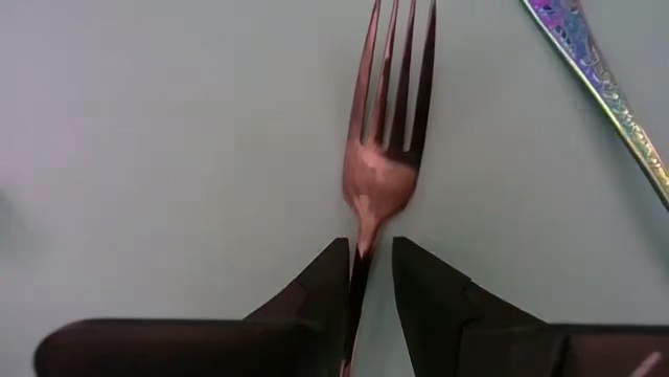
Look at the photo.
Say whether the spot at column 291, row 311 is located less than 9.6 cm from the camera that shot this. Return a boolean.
true

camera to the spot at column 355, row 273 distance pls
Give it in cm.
10.7 cm

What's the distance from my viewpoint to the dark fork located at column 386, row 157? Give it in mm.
108 mm

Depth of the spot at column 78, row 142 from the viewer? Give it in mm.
133 mm

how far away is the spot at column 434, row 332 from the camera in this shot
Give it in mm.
70 mm

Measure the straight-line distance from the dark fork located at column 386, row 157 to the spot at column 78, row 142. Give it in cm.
12.1 cm

